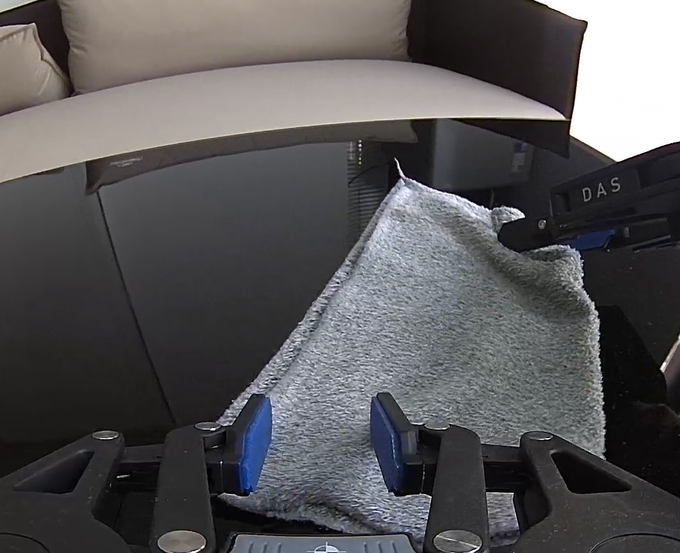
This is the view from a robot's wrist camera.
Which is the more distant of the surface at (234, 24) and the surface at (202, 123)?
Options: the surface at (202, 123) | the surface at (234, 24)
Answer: the surface at (234, 24)
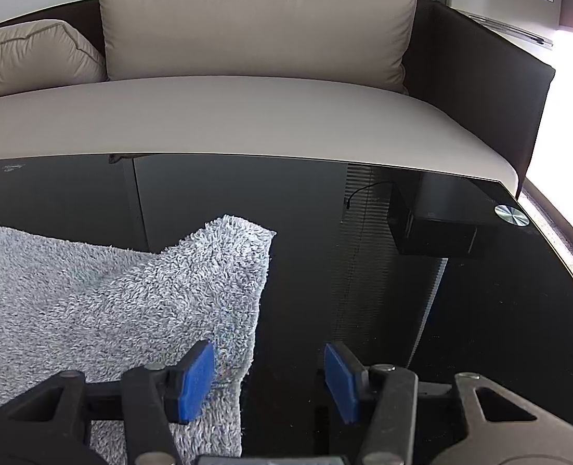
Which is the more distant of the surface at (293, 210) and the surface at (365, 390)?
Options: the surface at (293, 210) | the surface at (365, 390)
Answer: the surface at (293, 210)
